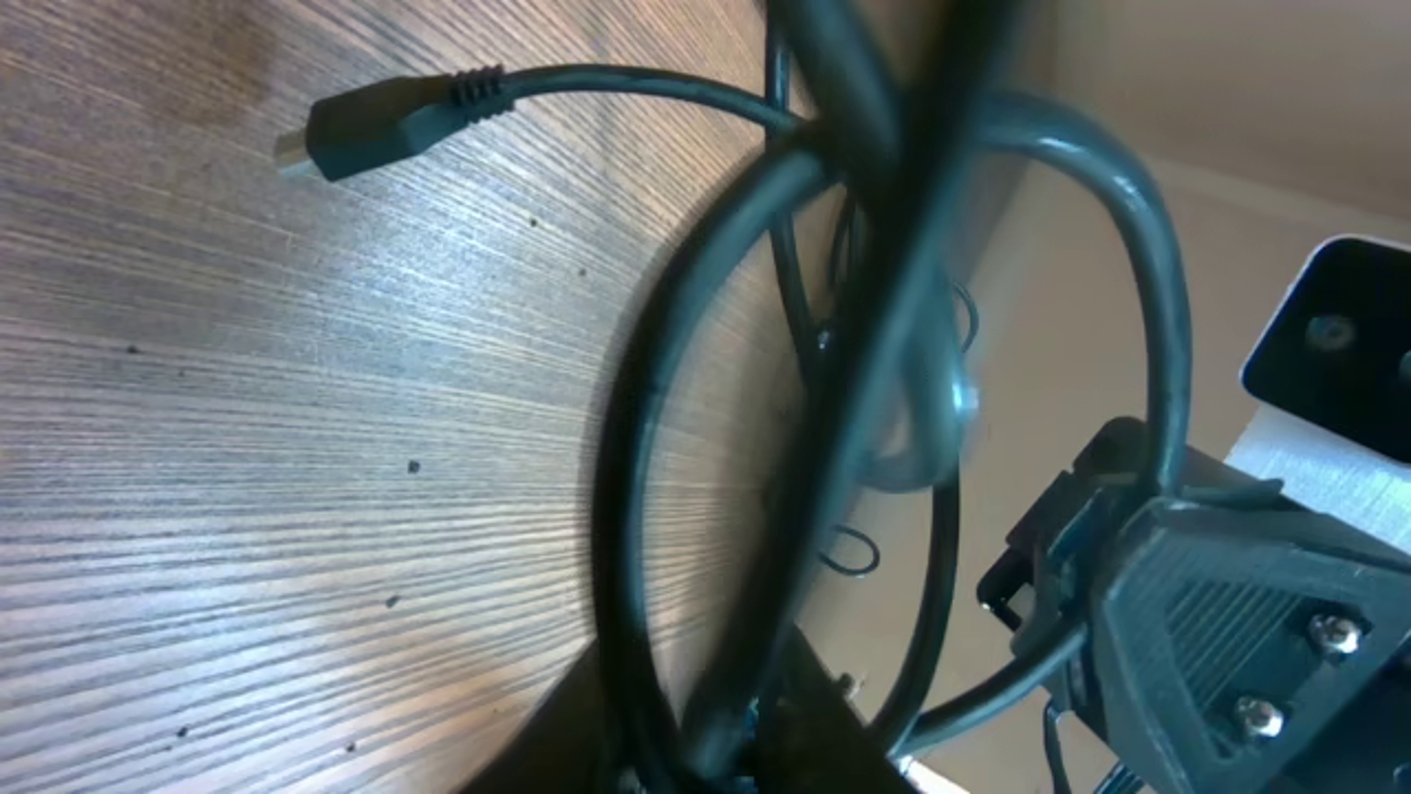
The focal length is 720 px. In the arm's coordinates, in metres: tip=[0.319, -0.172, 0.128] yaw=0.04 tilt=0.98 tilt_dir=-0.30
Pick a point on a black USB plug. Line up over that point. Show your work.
Black USB plug: pixel (375, 124)
Going straight down, the gripper lands at: (174, 290)
Error right in the image ≈ 0.046 m
Error up in the image ≈ 0.027 m
Image right, in the arm's axes = (cos(yaw), sin(yaw)) = (cos(0.04), sin(0.04)) = (0.999, 0.040)
Image up, in the arm's axes = (-sin(yaw), cos(yaw)) = (-0.040, 0.999)
Move = error right * image right + error up * image up = 0.046 * (0.999, 0.040) + 0.027 * (-0.040, 0.999) = (0.045, 0.029) m
Target = tip + move = (0.319, -0.172) + (0.045, 0.029) = (0.364, -0.143) m
Length of the move = sqrt(0.045^2 + 0.029^2) = 0.054 m
Already lined up (within 0.02 m)? 0.054 >= 0.02, so no
